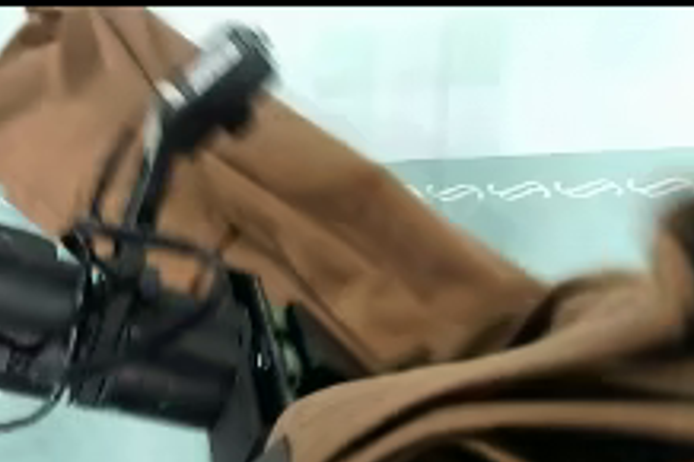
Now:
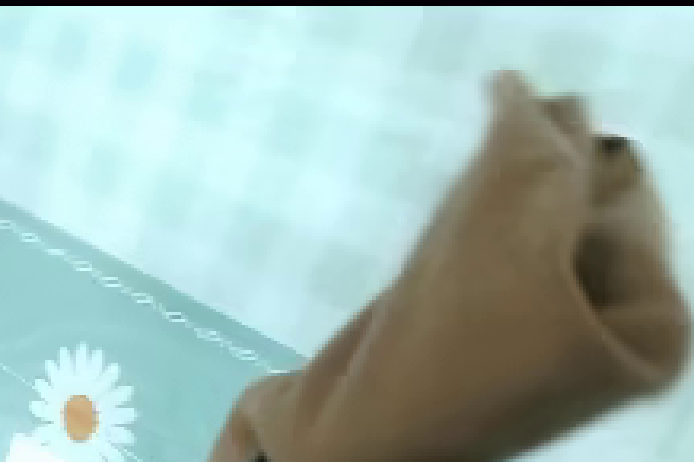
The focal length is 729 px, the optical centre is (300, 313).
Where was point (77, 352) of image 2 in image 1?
out of view
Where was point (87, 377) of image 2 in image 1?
out of view
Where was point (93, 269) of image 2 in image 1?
out of view
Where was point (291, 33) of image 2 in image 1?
out of view
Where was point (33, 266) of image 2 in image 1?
out of view
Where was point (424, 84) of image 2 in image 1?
out of view
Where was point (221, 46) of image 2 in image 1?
out of view
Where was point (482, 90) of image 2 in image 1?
out of view
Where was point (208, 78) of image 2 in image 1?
out of view
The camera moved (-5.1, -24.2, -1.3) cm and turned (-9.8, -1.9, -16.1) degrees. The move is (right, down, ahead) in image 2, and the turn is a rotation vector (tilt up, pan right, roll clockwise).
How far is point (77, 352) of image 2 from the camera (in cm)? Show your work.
Match in image 1: out of view, so can't triangulate
Depth by eye ≈ 62.7 cm
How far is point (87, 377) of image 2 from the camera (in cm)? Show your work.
Match in image 1: out of view, so can't triangulate
Depth by eye ≈ 62.0 cm
